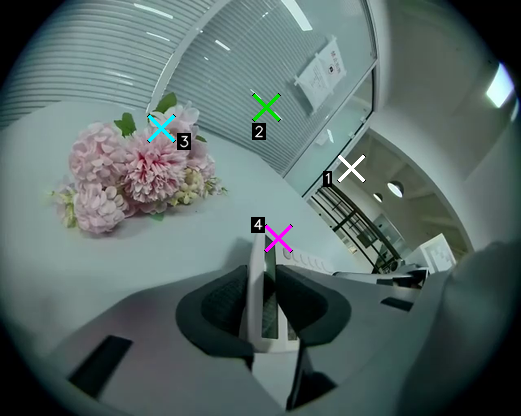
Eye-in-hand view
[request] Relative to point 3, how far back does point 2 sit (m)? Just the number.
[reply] 0.508
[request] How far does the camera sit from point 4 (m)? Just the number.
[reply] 0.211
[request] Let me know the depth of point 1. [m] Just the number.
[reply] 3.187
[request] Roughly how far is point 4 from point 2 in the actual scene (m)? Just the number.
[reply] 0.726
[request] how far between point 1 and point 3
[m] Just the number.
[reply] 4.378
